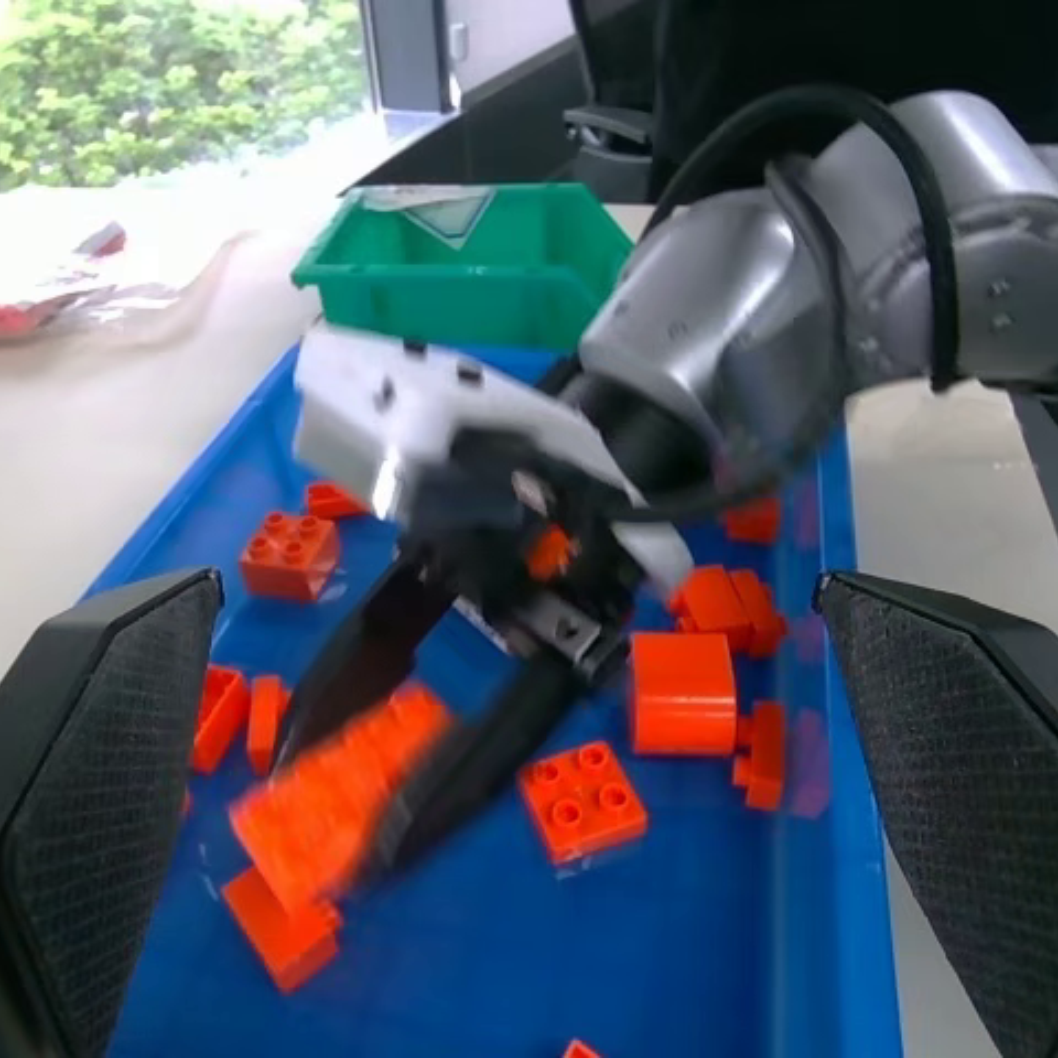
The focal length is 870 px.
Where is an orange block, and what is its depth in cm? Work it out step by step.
Position in the image: (296, 942)
Opposite edges: (253, 869), (319, 968)
Apparent size = sqrt((319 - 253)^2 + (968 - 869)^2) = 119 px
Actual size ≈ 3.2 cm
Distance = focal length * actual size / apparent size = 870 * 3.2 / 119 = 23.4 cm
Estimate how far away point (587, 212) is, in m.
0.505
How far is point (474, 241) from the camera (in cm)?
52.3
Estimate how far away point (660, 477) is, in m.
0.210
